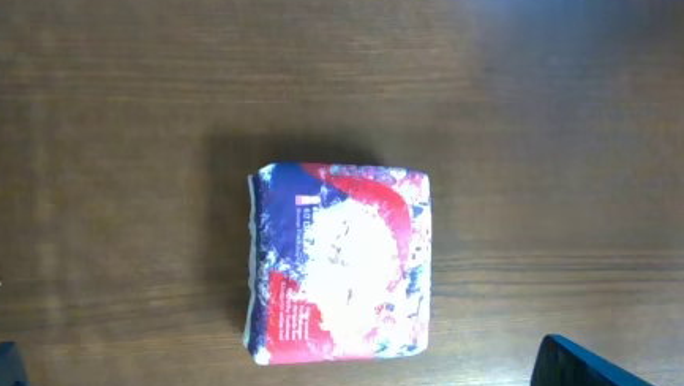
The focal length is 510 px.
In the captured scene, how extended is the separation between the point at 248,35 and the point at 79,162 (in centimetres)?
16.3

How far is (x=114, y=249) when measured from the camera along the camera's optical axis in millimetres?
365

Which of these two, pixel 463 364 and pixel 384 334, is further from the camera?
pixel 463 364

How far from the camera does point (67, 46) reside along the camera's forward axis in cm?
36.5

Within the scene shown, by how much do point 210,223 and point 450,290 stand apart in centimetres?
20.0

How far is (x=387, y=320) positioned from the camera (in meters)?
0.355

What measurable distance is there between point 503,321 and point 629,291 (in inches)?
4.73

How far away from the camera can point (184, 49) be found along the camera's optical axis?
15.23 inches

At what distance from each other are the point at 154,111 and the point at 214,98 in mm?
47

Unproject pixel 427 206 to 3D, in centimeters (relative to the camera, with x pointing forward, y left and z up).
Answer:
(37.1, -5.9, -0.9)

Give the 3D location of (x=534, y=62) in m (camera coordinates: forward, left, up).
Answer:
(0.460, -0.165, 0.113)

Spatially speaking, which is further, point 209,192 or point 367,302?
point 209,192

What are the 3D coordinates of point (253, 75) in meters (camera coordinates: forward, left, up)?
(0.399, 0.070, 0.093)

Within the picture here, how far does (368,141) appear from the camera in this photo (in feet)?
1.374

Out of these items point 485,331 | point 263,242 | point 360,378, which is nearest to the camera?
point 263,242

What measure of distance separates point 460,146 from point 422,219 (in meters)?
0.099

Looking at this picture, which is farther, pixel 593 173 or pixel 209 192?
pixel 593 173

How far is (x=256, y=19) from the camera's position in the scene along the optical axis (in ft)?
1.320

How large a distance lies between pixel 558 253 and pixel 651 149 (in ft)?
0.431

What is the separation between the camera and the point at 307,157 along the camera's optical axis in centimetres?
40.6

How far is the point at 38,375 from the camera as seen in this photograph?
0.347m

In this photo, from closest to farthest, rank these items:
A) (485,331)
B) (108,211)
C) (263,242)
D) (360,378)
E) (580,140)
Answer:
(263,242), (108,211), (360,378), (485,331), (580,140)

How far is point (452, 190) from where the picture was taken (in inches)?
17.08
